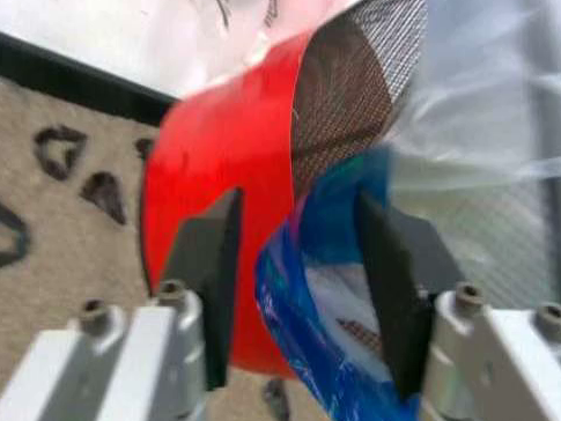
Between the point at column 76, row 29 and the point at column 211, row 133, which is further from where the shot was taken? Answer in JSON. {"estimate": "point at column 76, row 29"}
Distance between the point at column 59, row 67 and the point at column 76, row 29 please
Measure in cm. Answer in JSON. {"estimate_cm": 4.8}
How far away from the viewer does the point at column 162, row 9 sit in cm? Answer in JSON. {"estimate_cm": 43.8}
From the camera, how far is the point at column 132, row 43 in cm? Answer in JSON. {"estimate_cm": 45.7}
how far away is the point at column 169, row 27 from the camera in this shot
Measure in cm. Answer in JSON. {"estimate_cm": 45.7}
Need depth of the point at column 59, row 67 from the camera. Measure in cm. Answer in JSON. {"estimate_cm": 44.4}
